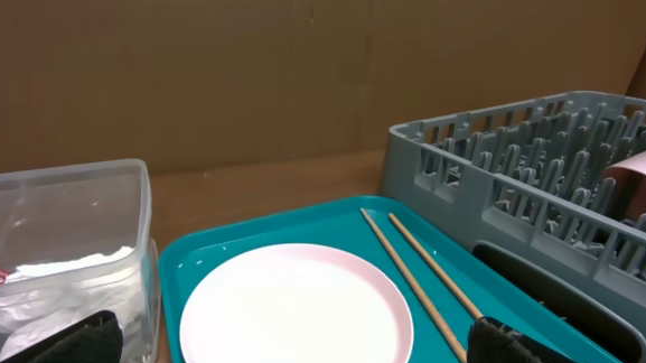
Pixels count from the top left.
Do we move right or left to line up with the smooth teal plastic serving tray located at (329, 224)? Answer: From what I can see, right.
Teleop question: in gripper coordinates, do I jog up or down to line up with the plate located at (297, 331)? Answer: You'd move down.
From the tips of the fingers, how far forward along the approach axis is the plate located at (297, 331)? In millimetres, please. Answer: About 154mm along the axis.
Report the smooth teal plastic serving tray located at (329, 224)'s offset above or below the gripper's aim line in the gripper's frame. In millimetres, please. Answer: You'd move 151mm down.
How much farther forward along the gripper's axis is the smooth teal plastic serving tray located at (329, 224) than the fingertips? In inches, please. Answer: Approx. 13in.
